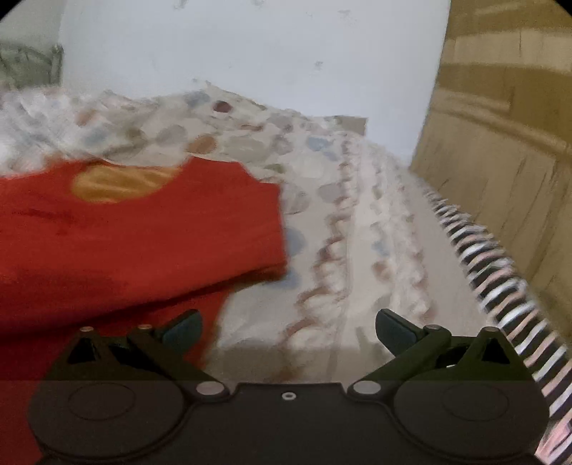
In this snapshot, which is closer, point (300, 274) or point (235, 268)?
point (235, 268)

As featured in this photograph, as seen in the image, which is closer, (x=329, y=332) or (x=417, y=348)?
(x=417, y=348)

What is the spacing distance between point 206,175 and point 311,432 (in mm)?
327

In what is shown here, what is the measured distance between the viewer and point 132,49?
1.01 m

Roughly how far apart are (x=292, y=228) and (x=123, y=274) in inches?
8.03

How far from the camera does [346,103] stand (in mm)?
1198

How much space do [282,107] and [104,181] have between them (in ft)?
3.74

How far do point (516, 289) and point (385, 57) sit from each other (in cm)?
126.4

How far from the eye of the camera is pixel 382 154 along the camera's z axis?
0.58m

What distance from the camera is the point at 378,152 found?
22.69 inches

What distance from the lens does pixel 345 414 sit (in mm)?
46

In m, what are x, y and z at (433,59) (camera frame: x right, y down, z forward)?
(0.771, -1.003, 1.008)

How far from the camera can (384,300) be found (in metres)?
0.23

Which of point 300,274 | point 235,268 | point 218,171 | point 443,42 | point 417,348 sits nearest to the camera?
point 417,348

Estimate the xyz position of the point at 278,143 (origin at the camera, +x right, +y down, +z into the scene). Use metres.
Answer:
(-0.020, -0.196, 0.482)

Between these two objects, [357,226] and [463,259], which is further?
[463,259]

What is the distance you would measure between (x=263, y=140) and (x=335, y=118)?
0.72m

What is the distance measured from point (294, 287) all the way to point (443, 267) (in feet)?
0.71

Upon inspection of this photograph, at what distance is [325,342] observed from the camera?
19.1cm

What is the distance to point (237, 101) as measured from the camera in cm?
55.5

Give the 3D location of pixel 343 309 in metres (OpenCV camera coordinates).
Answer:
(0.047, 0.054, 0.223)

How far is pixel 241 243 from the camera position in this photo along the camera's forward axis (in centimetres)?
22.9

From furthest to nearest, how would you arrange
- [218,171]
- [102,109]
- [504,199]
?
[504,199] > [102,109] > [218,171]
